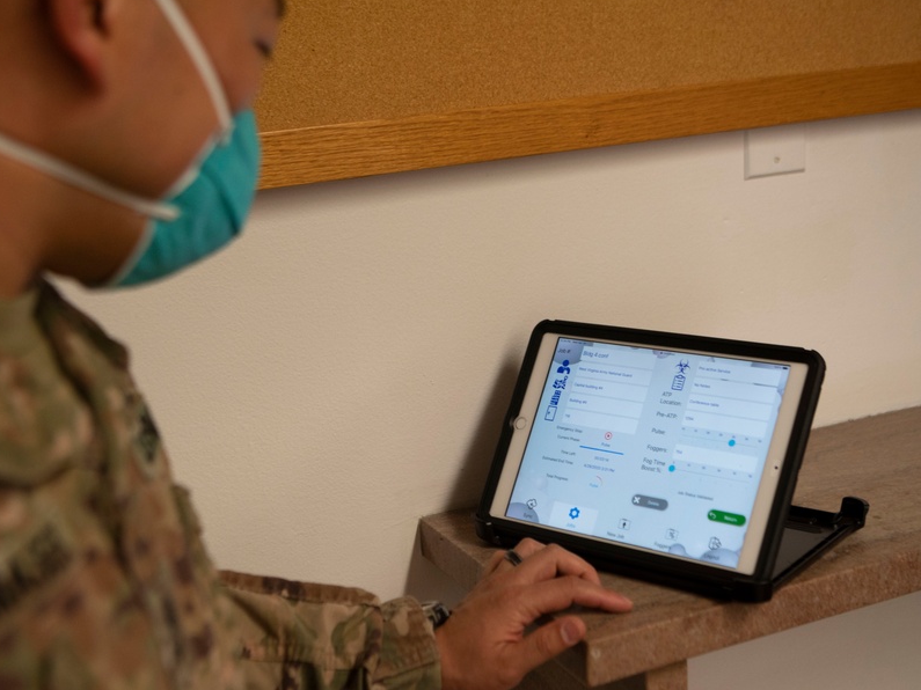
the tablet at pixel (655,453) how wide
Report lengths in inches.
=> 9
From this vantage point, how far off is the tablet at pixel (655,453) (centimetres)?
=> 119
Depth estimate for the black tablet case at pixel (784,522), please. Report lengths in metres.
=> 1.10
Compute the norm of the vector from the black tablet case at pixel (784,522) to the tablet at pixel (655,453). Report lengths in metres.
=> 0.12
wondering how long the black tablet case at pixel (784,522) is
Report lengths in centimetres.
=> 29
